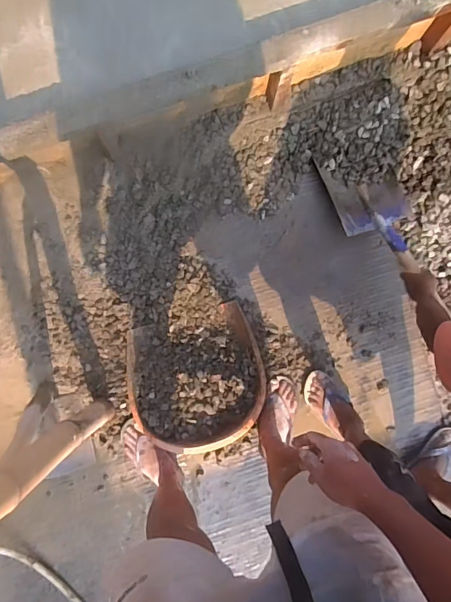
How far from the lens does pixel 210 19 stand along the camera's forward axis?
104.1cm

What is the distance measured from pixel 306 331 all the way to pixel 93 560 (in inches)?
37.38

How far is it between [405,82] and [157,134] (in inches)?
28.81

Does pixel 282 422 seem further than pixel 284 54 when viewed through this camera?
Yes

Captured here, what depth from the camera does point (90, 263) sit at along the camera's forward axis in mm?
1186

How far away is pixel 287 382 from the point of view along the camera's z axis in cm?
134.0

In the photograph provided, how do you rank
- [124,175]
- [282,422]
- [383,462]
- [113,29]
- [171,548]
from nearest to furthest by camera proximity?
[171,548] < [383,462] < [113,29] < [124,175] < [282,422]

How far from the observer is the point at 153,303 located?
1.25 meters

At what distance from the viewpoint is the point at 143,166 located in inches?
46.04

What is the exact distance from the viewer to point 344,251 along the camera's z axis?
1.35 m

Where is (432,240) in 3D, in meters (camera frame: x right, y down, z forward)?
(0.669, -0.196, 1.365)

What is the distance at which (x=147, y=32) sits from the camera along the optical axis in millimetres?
1027

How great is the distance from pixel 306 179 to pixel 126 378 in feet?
2.69

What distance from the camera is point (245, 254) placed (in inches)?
52.54

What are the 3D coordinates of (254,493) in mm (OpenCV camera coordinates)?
(93, 610, 1336)

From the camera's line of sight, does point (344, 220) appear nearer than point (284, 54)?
No

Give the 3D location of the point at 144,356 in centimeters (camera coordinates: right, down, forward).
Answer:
(-24.4, 16.7, 127.3)

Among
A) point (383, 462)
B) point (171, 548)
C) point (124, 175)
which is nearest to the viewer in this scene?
point (171, 548)

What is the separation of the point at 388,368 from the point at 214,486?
2.253 ft

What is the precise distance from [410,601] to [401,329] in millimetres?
996

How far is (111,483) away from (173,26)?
1.27 metres

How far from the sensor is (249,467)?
1.34 metres

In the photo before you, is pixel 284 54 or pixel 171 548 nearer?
pixel 171 548
